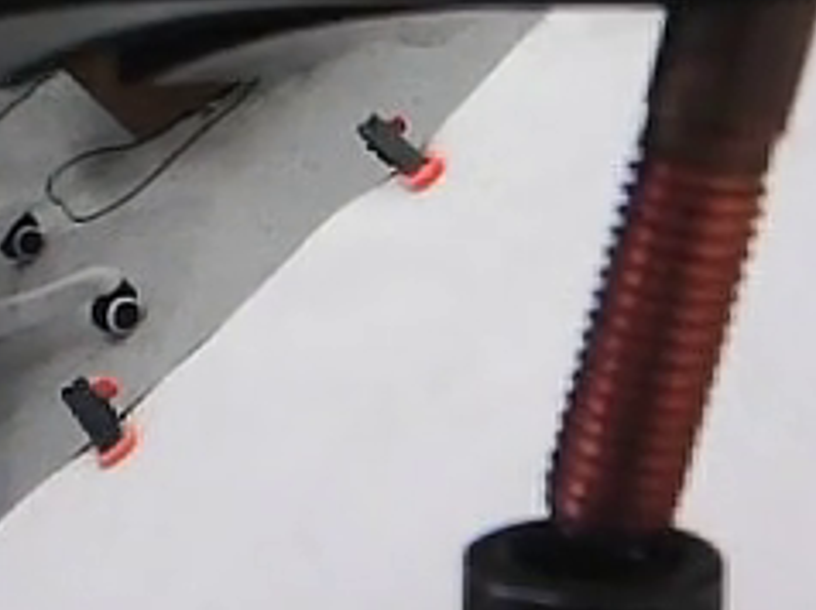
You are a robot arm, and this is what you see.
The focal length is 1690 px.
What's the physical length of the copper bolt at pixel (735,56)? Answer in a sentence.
The estimate for the length of the copper bolt at pixel (735,56) is 35mm.
